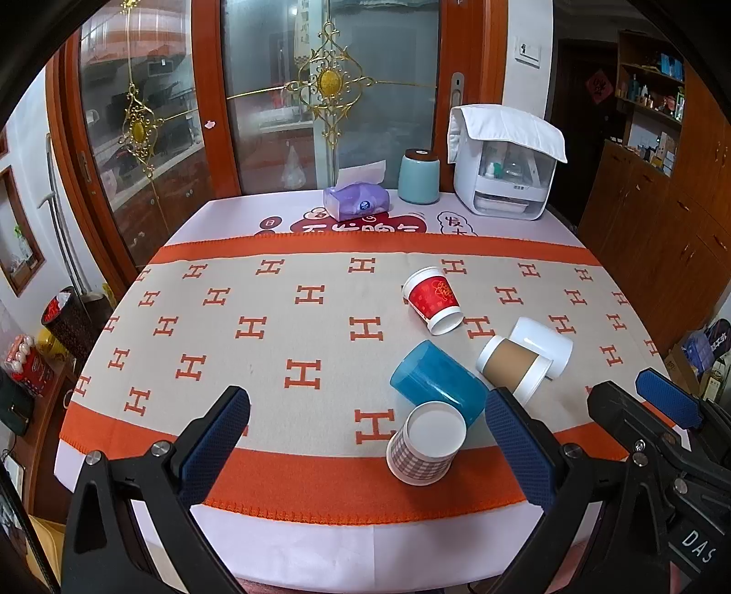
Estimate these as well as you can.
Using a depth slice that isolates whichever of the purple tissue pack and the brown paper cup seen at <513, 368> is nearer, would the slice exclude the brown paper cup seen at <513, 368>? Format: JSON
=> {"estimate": "no"}
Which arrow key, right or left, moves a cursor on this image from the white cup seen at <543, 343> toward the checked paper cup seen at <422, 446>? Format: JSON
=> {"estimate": "left"}
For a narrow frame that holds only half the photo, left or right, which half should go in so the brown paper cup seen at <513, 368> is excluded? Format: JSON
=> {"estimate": "left"}
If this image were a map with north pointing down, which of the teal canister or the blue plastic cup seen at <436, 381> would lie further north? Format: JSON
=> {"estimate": "the blue plastic cup"}
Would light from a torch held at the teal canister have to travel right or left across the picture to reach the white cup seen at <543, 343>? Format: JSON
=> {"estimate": "right"}
